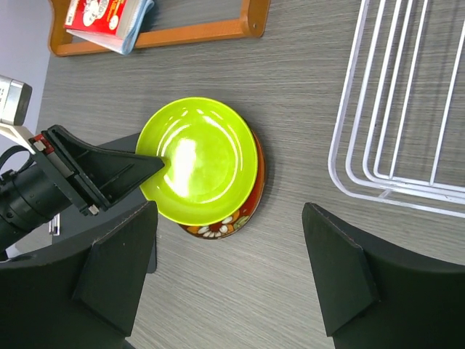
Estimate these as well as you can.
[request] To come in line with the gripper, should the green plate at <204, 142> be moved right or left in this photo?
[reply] right
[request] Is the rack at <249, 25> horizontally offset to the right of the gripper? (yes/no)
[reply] yes
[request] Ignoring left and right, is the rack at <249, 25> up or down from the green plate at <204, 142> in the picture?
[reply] up
